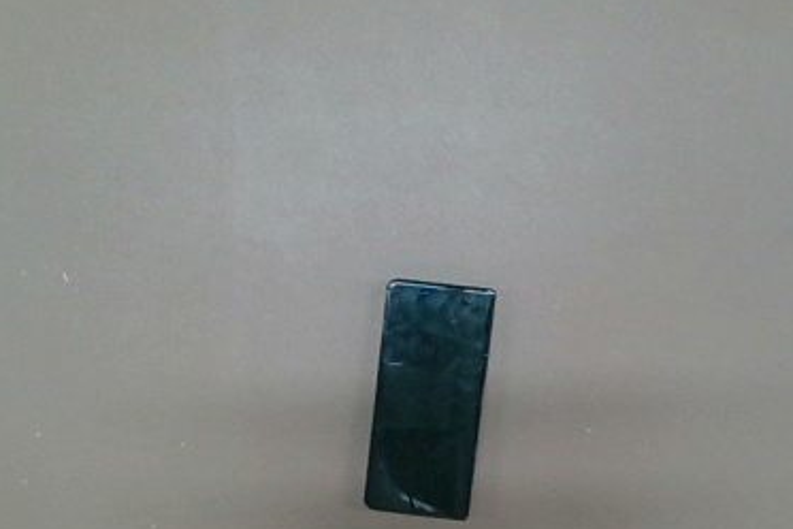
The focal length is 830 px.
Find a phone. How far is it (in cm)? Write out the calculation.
Pixel: (438, 323)
Edge pixels: (417, 515), (442, 284)
Apparent size = √((442 - 417)² + (515 - 284)²) = 232 px
True size ≈ 15.8 cm
Distance = focal length · true size / apparent size = 830 · 15.8 / 232 = 56.5 cm
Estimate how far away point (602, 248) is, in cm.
54.8
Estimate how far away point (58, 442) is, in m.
0.568
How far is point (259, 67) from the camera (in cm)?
53.6
